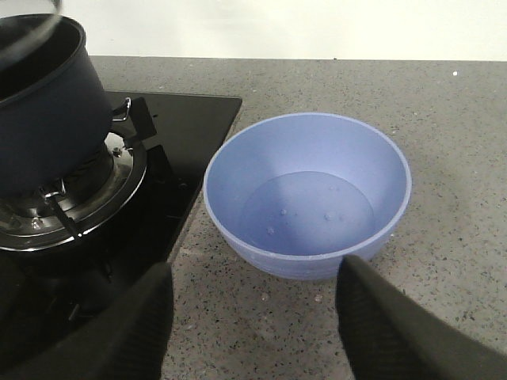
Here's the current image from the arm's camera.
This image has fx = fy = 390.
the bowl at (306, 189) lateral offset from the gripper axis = 4.8 cm to the right
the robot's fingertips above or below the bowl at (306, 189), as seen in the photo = below
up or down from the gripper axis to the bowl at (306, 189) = down
